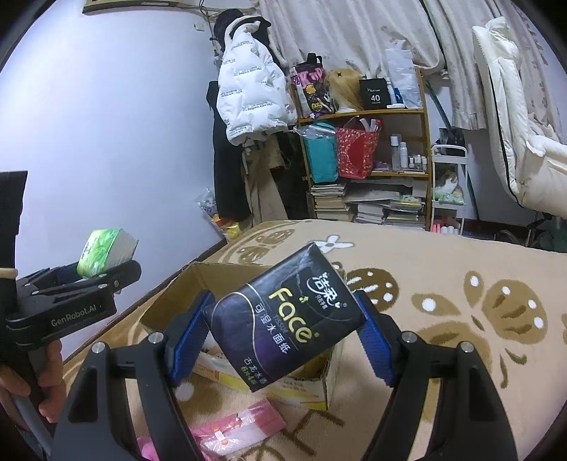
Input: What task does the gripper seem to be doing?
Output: Moving packs into or out of a box
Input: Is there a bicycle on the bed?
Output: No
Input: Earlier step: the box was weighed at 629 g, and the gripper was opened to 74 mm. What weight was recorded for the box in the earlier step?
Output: 629 g
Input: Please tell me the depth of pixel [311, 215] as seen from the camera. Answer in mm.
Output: Pixel [311, 215] sits about 1363mm away.
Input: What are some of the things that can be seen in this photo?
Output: Packaged items, cardboard box, bed, shelf, jackets, curtains
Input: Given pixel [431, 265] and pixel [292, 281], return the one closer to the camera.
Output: Pixel [292, 281] is in front.
